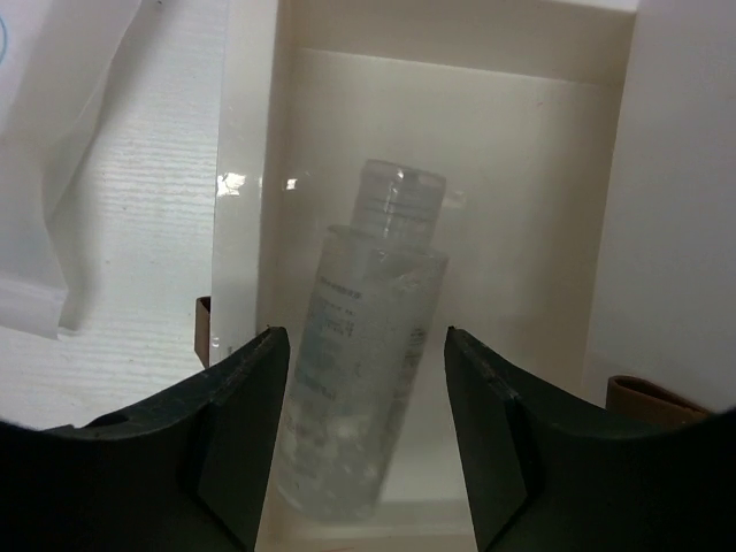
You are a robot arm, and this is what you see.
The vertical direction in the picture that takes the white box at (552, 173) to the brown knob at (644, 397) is down.
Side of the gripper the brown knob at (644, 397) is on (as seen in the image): right
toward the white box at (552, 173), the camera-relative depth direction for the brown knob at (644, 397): farther
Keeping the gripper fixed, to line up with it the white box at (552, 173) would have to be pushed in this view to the left.
